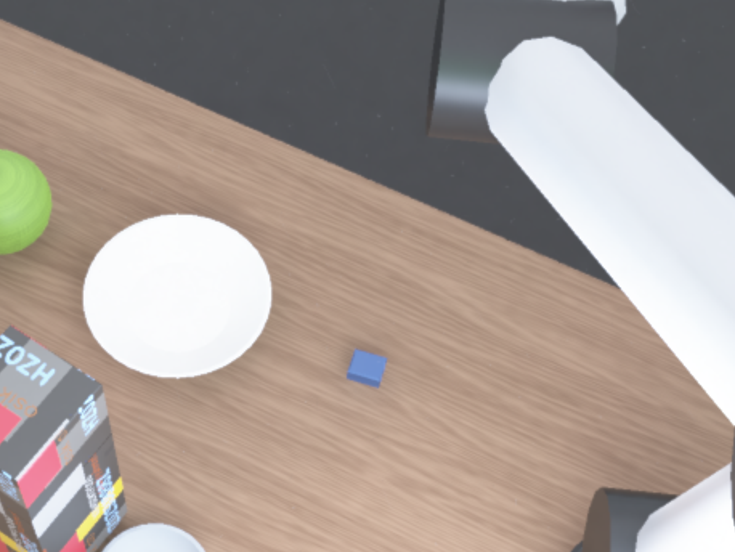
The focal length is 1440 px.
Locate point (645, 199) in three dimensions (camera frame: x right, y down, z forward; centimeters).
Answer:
(13.7, -3.7, 72.0)

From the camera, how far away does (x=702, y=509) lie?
2.448 feet

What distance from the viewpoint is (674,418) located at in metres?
1.11

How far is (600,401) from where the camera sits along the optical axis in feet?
3.64

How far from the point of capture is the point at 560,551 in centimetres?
104.6

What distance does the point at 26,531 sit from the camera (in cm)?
90.5

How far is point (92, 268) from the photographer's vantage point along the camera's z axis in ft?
3.64

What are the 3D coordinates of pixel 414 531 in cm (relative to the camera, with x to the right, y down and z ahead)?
(3.4, 18.6, 104.5)

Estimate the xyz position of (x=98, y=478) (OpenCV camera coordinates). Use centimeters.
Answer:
(-17.7, 13.4, 94.1)

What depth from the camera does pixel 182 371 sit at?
1.07m

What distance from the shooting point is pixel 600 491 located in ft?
3.05

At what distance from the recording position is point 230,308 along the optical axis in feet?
3.68
